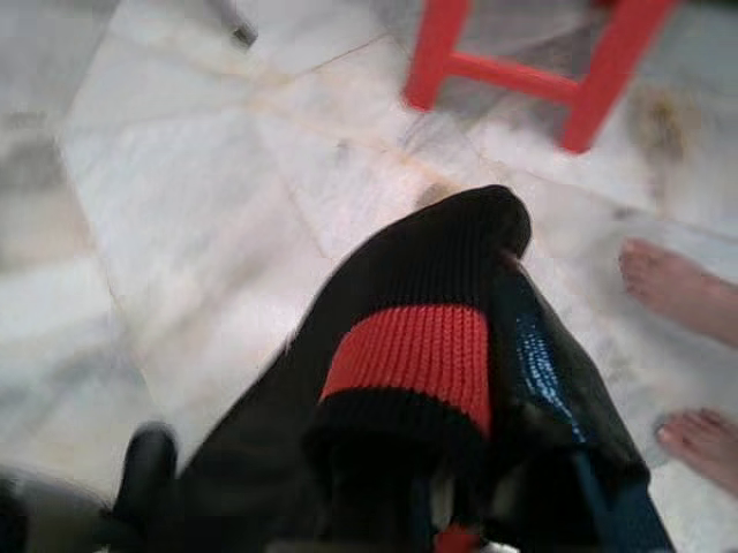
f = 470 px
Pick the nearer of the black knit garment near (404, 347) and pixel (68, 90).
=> The black knit garment near (404, 347) is the nearer one.
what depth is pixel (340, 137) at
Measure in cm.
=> Roughly 83.2 centimeters.
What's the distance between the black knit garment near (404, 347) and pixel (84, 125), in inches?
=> Approximately 38.5 inches.
